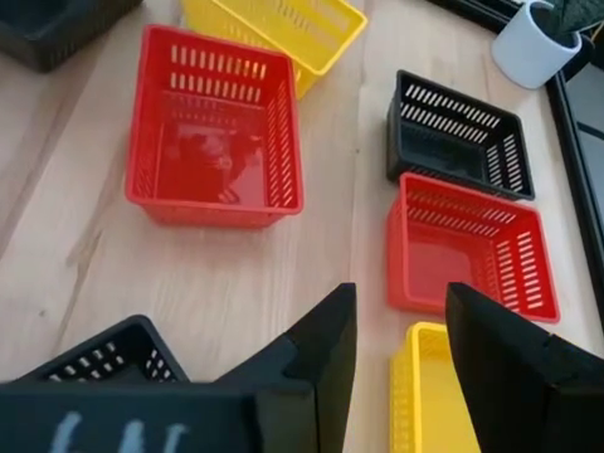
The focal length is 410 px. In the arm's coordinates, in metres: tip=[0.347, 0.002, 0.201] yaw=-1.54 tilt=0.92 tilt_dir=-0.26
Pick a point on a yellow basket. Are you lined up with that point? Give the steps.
Yellow basket: at (277, 25)
Spot straight below the gripper: (268, 393)
Offset right in the image ≈ -0.034 m, after correcting for the viewing angle (in raw pixels, the point is right of the landing spot)
Offset up in the image ≈ 0.366 m
Image right, in the arm's axes = (cos(yaw), sin(yaw)) = (cos(-1.54), sin(-1.54)) = (0.031, -1.000)
Image up, in the arm's axes = (-sin(yaw), cos(yaw)) = (1.000, 0.031)
Move = offset right × image right + offset up × image up = -0.034 × (0.031, -1.000) + 0.366 × (1.000, 0.031) = (0.365, 0.045) m
Goal = tip + move = (0.347, 0.002) + (0.365, 0.045) = (0.712, 0.047) m
Distance to move = √(0.365² + 0.045²) = 0.368 m
Lined up (within 0.02 m)? 0.368 ≥ 0.02, so no
